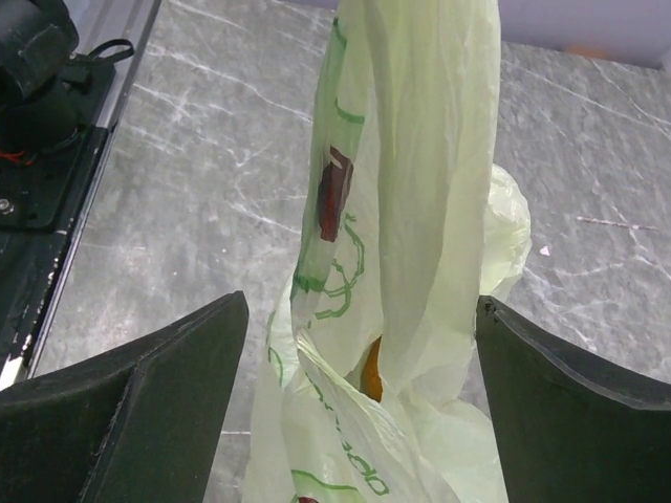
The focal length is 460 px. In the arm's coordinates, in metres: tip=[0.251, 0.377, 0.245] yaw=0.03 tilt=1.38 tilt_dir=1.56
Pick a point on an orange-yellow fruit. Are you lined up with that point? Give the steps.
Orange-yellow fruit: at (371, 369)
Where the gripper would land, going straight down: (353, 314)
Gap right in the picture ≈ 0.012 m
Gap up in the picture ≈ -0.012 m
Picture right, in the arm's axes = (cos(yaw), sin(yaw)) = (cos(0.03), sin(0.03)) = (1.000, 0.030)
Picture up, in the arm's axes = (-sin(yaw), cos(yaw)) = (-0.030, 1.000)
Move = gap right × picture right + gap up × picture up = 0.012 × (1.000, 0.030) + (-0.012) × (-0.030, 1.000) = (0.012, -0.012) m
Goal = tip + move = (0.251, 0.377) + (0.012, -0.012) = (0.263, 0.365) m
Distance to move = √(0.012² + (-0.012)²) = 0.017 m
Lined up (within 0.02 m)? 0.017 < 0.02, so yes
